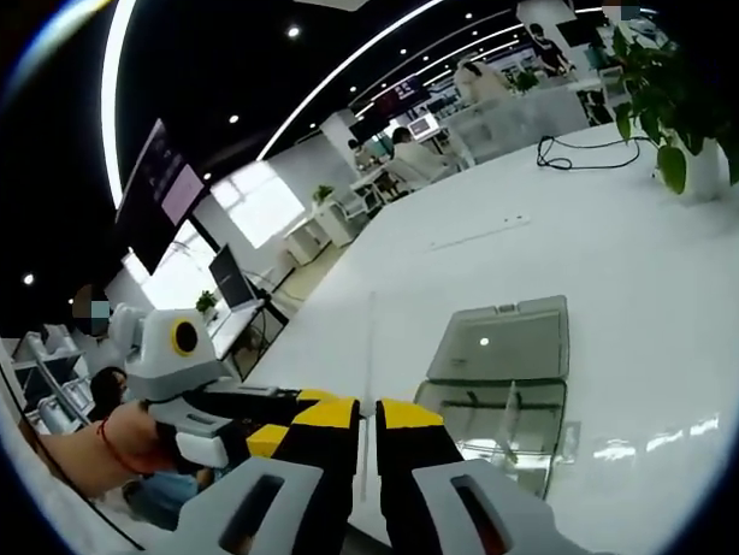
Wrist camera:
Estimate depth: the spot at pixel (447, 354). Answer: 297 mm
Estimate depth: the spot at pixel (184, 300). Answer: 3761 mm
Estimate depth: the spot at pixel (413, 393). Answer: 314 mm
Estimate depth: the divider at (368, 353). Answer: 444 mm
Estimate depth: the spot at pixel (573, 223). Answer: 345 mm
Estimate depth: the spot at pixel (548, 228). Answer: 386 mm
